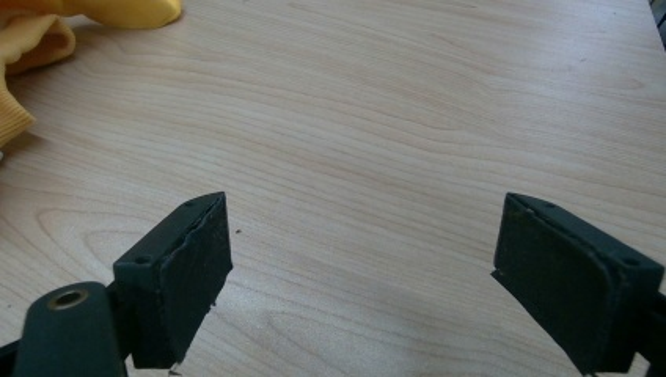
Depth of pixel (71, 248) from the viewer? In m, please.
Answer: about 0.142 m
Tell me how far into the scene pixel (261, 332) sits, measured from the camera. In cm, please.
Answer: about 12.5 cm
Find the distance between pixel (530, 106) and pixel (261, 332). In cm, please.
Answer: about 19.4 cm
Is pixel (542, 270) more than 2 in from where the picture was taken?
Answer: yes
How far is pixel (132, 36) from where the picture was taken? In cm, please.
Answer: about 23.9 cm
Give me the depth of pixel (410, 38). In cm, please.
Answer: about 24.5 cm
